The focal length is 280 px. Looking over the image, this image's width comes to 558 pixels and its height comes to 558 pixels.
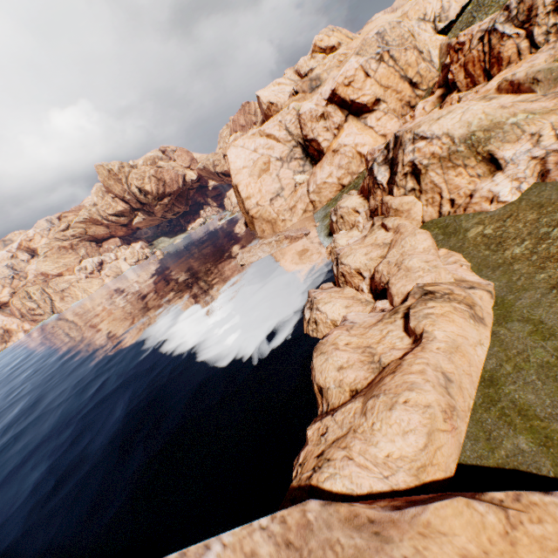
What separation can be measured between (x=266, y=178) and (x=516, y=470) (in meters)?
61.8

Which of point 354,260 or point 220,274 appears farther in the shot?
point 220,274

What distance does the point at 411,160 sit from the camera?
931 inches

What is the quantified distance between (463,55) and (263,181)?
38.9 meters

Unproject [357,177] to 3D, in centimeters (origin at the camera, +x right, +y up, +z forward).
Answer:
(1387, 1785, 4903)

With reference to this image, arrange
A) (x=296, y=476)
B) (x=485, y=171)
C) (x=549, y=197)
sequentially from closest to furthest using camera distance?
(x=296, y=476) < (x=549, y=197) < (x=485, y=171)

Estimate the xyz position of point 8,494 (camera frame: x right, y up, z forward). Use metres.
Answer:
(-23.00, -18.33, 23.70)

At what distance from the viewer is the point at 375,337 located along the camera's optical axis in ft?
44.3

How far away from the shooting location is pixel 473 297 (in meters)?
13.4

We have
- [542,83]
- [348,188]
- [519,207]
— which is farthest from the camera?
[348,188]

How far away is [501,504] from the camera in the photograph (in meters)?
6.28

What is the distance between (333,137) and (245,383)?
51.8 metres

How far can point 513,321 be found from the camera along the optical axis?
12734 mm

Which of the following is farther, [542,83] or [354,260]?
[542,83]

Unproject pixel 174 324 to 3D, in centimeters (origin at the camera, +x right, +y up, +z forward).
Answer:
(-1476, -649, 3953)

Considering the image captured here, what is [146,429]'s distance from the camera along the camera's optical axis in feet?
72.8

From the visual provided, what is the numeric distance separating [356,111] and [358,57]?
9.04 m

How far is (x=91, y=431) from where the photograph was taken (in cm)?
2594

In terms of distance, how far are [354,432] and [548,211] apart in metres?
16.8

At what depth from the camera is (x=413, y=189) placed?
24.1 metres

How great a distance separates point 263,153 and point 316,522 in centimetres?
6655

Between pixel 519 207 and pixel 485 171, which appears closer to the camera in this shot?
pixel 519 207

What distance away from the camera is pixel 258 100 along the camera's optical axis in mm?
72312
